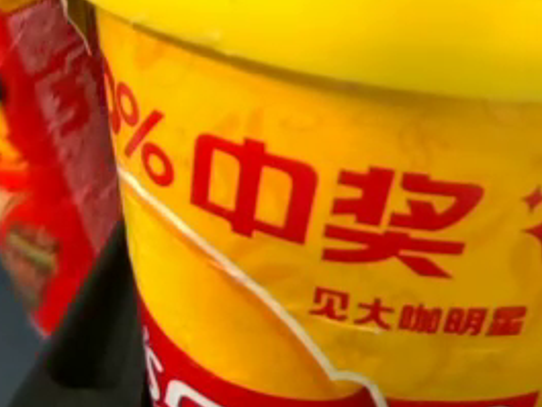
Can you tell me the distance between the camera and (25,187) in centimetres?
22.1

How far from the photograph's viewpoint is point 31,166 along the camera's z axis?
21.5 centimetres

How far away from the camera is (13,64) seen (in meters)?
0.188

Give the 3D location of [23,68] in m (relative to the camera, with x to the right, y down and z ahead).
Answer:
(-0.070, -0.038, 0.190)

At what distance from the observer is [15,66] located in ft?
0.620

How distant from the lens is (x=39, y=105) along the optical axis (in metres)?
0.200

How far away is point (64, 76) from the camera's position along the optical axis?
0.650 ft

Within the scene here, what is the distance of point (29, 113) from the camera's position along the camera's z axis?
20.1 centimetres

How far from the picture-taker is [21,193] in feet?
0.733

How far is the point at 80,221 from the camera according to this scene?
0.235 m
